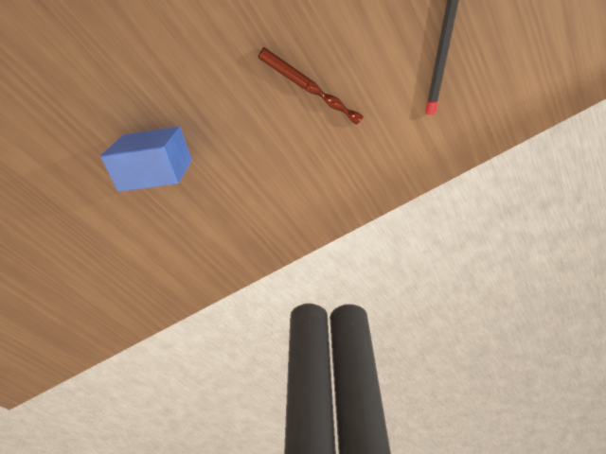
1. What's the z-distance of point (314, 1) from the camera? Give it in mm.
The camera is 288 mm from point (314, 1).
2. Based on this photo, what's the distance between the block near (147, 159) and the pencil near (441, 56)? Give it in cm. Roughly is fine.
That's roughly 26 cm.
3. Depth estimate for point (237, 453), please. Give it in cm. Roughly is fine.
The camera is 211 cm from point (237, 453).
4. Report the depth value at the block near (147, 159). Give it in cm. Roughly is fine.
It's about 31 cm away.
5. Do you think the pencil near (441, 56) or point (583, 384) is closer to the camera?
the pencil near (441, 56)
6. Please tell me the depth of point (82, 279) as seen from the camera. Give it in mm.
454 mm, roughly.
